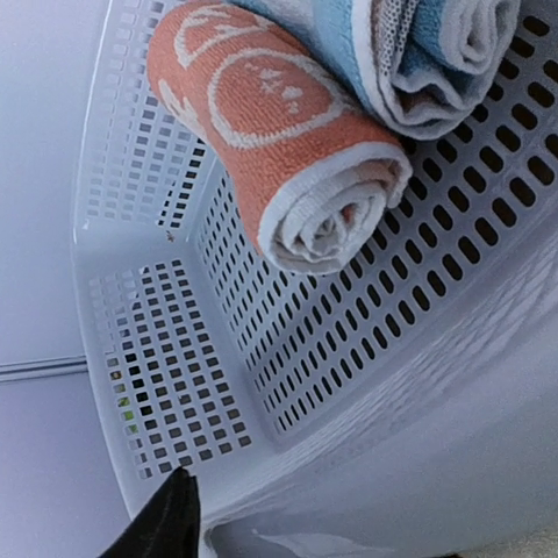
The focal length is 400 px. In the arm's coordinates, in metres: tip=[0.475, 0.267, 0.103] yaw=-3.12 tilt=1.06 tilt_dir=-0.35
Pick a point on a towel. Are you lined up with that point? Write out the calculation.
Towel: at (315, 169)
Spot straight below the gripper: (464, 403)
Offset right in the image ≈ -0.015 m
Offset up in the image ≈ 0.083 m
Image right, in the arm's axes = (cos(yaw), sin(yaw)) = (cos(-3.12), sin(-3.12)) = (-1.000, -0.022)
Image up, in the arm's axes = (-sin(yaw), cos(yaw)) = (0.022, -1.000)
Move = offset right * image right + offset up * image up = -0.015 * (-1.000, -0.022) + 0.083 * (0.022, -1.000) = (0.017, -0.083) m
Target = tip + move = (0.475, 0.267) + (0.017, -0.083) = (0.492, 0.184) m
Distance to move = sqrt(0.017^2 + (-0.083)^2) = 0.085 m
Lined up (within 0.02 m)? 0.085 >= 0.02, so no
